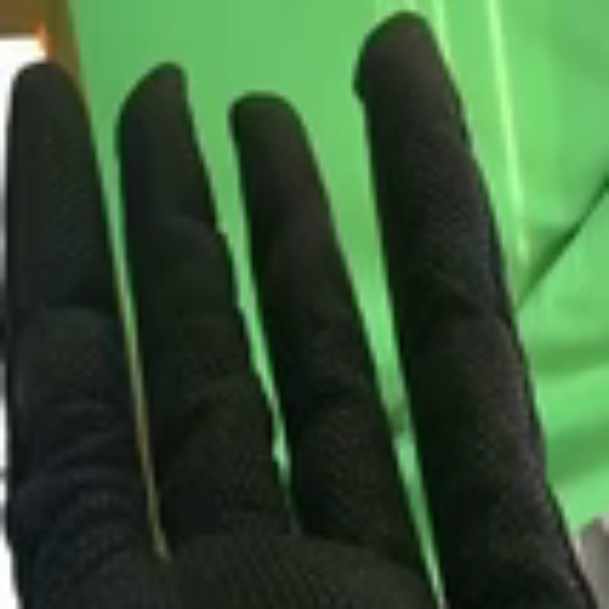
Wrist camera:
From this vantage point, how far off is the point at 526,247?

1355 millimetres.

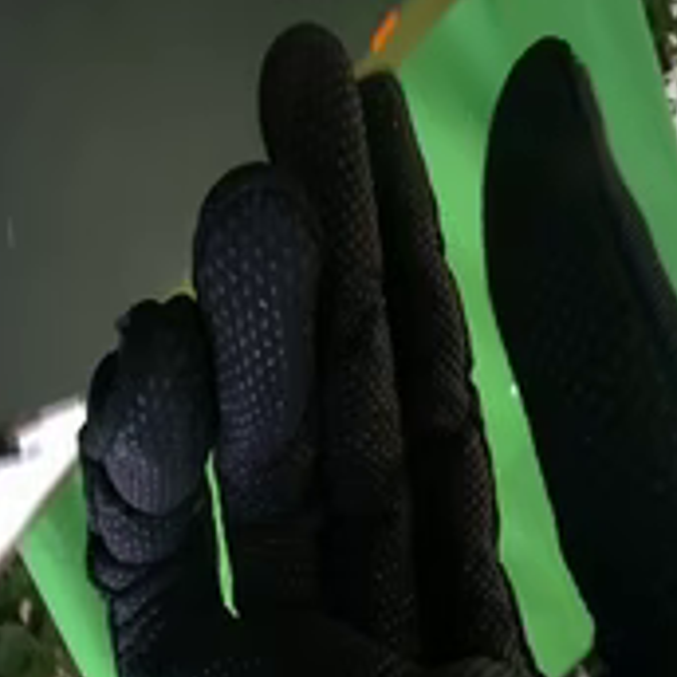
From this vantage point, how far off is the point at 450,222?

1235 millimetres.

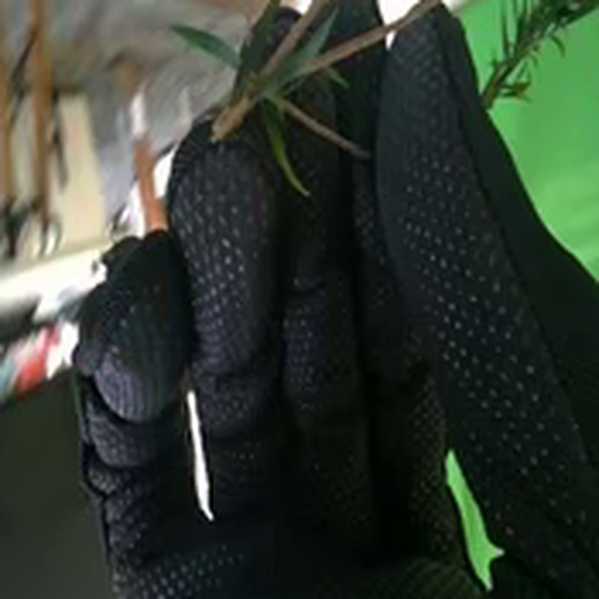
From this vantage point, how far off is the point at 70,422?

760 millimetres.

